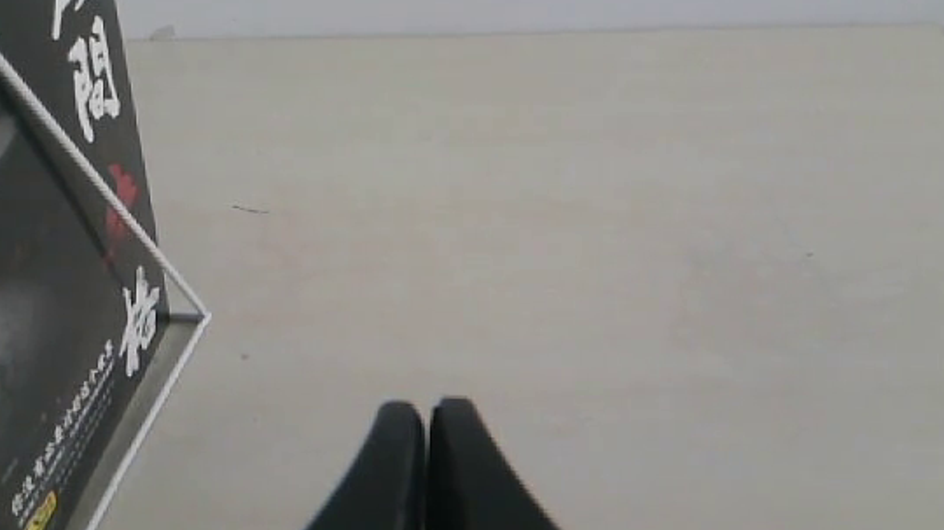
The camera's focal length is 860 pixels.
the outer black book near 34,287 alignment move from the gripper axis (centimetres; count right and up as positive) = [-12.5, -4.1]
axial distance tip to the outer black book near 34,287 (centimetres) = 15.4
